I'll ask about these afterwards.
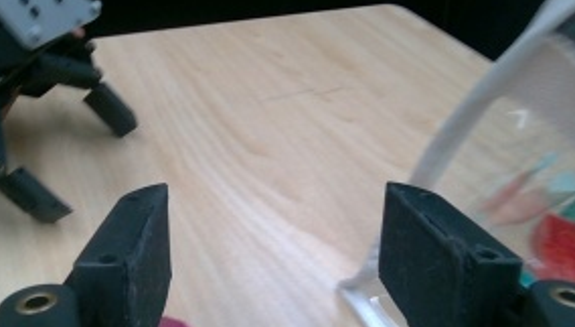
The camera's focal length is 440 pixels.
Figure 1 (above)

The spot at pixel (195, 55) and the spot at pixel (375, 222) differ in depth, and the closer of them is the spot at pixel (375, 222).
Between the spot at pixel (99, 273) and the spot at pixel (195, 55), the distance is four hundred six millimetres.
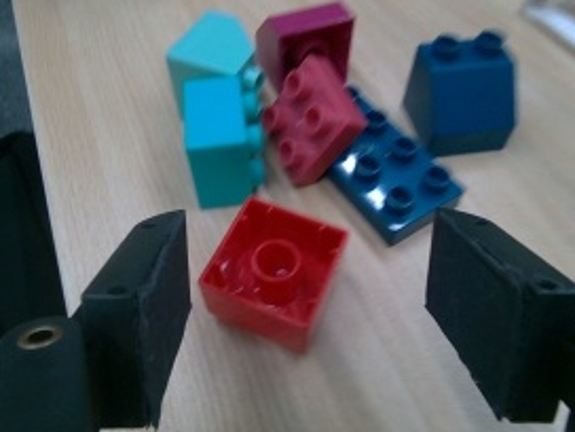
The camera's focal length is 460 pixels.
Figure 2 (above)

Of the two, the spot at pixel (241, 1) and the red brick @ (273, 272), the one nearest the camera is the red brick @ (273, 272).
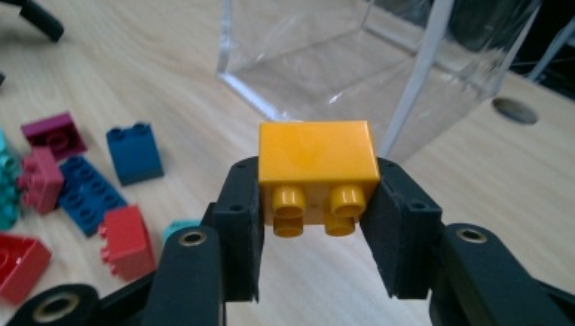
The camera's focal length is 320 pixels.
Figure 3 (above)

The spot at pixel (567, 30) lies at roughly one thousand four hundred sixty-five millimetres from the camera.
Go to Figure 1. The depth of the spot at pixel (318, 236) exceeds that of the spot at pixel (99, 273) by two hundred thirty-one millimetres.
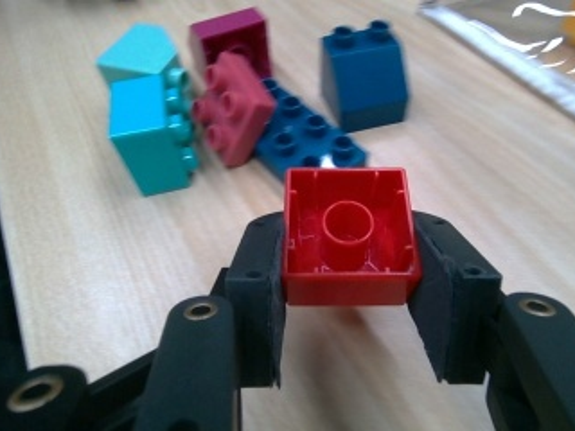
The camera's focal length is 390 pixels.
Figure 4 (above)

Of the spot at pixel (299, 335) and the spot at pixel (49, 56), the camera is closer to the spot at pixel (299, 335).
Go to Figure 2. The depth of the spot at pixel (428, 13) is two hundred thirty-two millimetres.
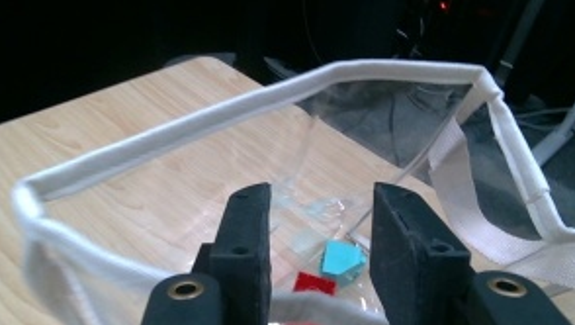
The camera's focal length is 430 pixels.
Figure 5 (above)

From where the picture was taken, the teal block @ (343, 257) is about three hundred thirty-three millimetres away.
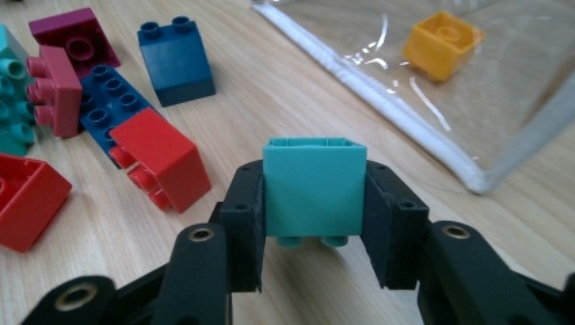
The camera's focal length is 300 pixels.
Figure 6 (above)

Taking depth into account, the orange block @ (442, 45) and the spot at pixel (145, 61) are one hundred sixty millimetres apart.
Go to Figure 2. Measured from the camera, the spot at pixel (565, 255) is one hundred fifty-three millimetres away.
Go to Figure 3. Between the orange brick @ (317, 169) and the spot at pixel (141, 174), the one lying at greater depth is the spot at pixel (141, 174).
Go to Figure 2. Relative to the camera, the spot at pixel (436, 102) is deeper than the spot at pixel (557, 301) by ninety-seven millimetres.
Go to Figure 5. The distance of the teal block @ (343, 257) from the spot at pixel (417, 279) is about two hundred sixty-seven millimetres.
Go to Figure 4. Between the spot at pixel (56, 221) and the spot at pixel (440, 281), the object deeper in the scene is the spot at pixel (56, 221).
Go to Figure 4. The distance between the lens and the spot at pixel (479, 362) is seventy-two millimetres.
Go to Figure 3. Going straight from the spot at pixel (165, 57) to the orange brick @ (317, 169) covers three hundred thirty-three millimetres.
